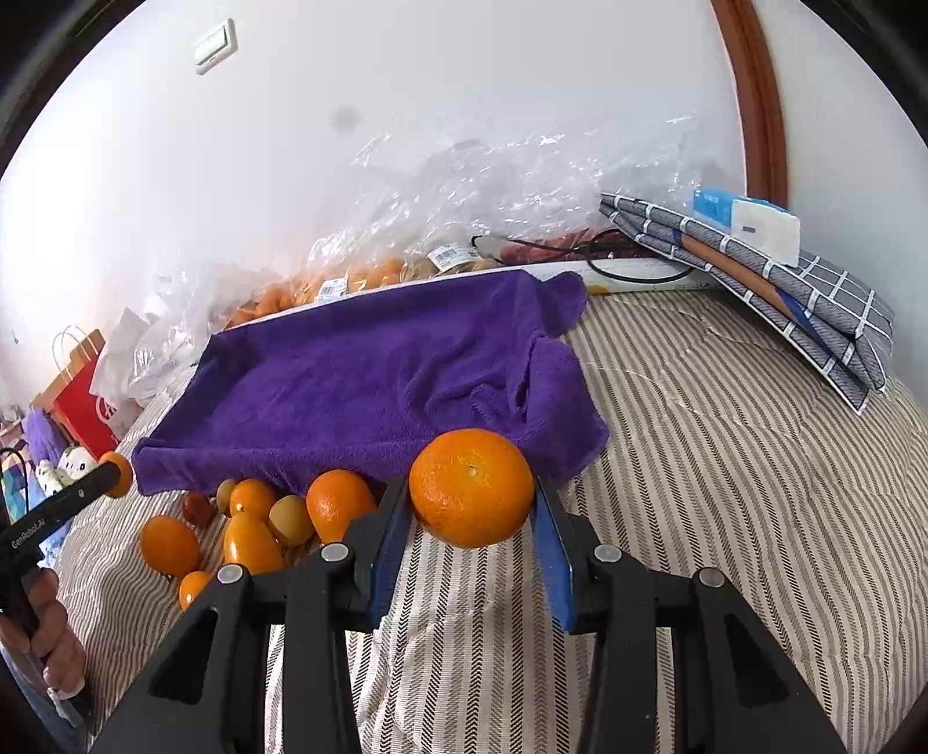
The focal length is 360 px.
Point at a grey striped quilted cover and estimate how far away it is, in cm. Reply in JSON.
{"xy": [732, 461], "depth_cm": 14.9}
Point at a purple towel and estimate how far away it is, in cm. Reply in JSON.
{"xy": [352, 383], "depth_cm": 26.9}
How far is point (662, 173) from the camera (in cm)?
35.3
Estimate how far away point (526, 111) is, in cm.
35.5
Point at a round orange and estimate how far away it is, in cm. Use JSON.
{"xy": [471, 482], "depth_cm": 9.9}
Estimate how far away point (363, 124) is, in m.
0.369
